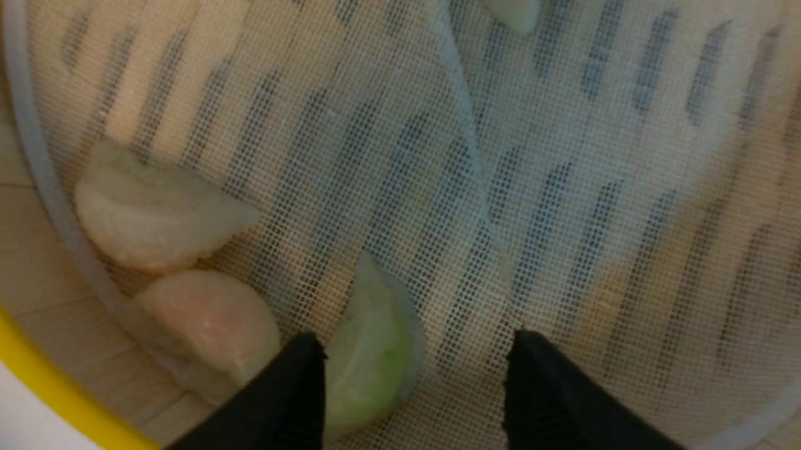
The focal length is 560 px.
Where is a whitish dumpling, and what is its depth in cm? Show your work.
Location: (157, 216)
Opposite edges: (78, 181), (219, 247)
Size in pixels = √((219 - 78)² + (247 - 181)²) = 156 px
Actual size ≈ 3.9 cm
Distance = focal length · actual size / size in pixels = 560 · 3.9 / 156 = 14.0 cm
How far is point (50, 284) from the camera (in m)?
0.128
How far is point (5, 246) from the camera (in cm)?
12.5
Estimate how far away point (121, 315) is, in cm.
13.7
